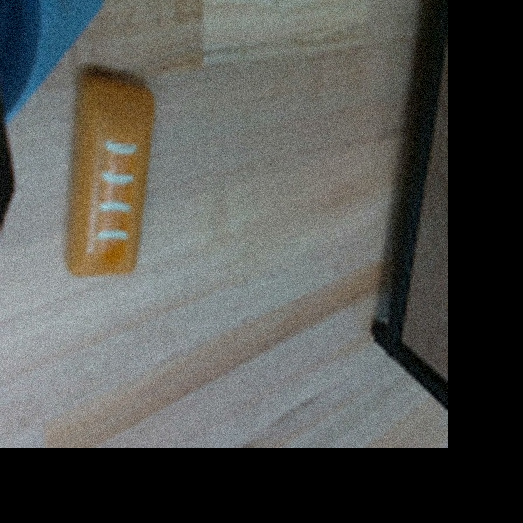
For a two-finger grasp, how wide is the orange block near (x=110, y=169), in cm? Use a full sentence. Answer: Measured across, the orange block near (x=110, y=169) comes to 5.2 cm.
